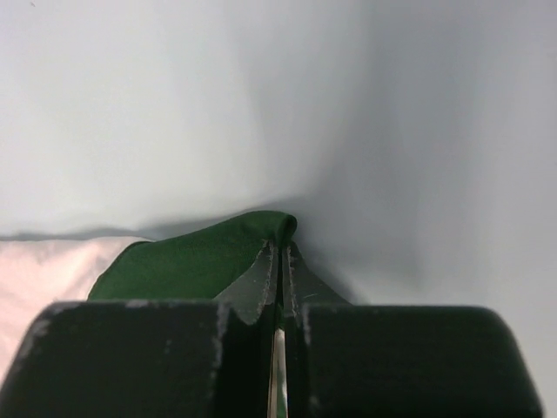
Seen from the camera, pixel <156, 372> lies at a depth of 3.3 centimeters.
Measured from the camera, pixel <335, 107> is 12.5 centimeters away.
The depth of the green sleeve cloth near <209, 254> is 16.8 centimeters.
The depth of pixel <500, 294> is 12.8 centimeters.
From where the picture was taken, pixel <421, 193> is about 12.5 centimeters away.
